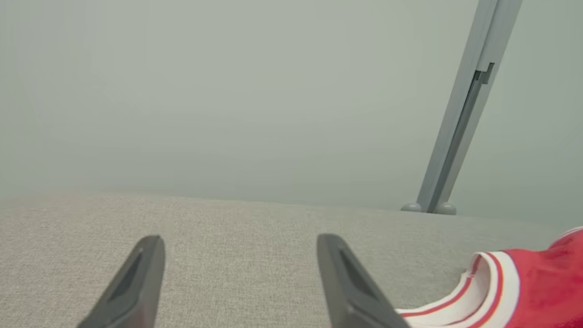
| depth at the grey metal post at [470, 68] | 69.4 cm. |
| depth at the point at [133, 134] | 68.3 cm. |
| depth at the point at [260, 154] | 71.7 cm. |
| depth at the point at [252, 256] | 32.8 cm. |
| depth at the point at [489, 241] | 40.9 cm. |
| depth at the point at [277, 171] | 73.1 cm. |
